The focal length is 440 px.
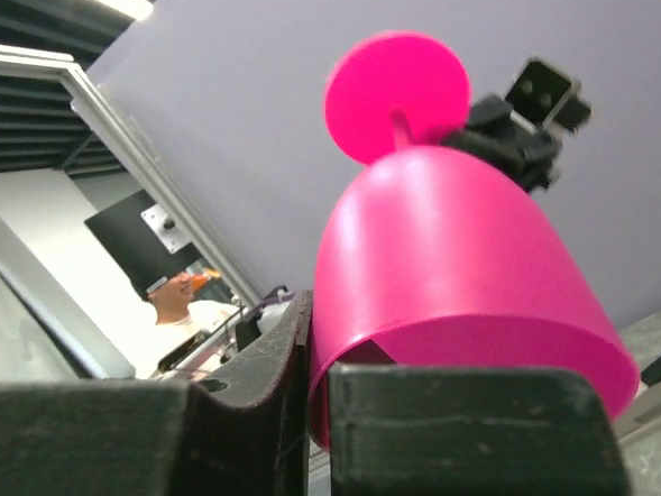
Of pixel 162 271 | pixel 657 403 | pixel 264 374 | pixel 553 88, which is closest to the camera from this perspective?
pixel 264 374

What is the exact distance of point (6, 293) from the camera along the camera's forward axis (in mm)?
3096

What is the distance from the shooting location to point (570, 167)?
0.661 meters

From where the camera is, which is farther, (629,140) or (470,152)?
(629,140)

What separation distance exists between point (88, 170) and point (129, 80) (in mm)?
3664

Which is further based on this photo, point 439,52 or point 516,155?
point 516,155

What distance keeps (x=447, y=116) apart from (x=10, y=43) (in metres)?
2.852

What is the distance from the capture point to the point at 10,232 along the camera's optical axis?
309.1 cm

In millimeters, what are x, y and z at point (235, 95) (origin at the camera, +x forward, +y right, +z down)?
(757, -162, -259)

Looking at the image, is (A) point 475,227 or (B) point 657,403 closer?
(A) point 475,227

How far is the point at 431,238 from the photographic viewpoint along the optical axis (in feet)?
0.340

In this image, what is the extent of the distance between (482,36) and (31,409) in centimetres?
72.8

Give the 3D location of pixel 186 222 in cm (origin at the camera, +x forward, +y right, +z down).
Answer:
(81.9, -26.4, -4.7)

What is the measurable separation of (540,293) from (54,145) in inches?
163.63

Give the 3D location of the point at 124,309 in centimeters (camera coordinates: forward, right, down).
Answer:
(344.4, -159.9, 47.4)

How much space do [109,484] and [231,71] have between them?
796mm

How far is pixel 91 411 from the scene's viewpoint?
1.28 inches

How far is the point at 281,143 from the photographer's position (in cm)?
76.1

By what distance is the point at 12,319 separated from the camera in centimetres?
303.0

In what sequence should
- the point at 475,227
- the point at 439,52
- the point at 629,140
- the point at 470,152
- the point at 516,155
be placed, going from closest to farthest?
the point at 475,227 → the point at 439,52 → the point at 470,152 → the point at 516,155 → the point at 629,140

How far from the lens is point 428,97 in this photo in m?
0.217

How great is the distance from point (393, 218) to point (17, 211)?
384.3 cm

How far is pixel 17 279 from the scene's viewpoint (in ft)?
10.448
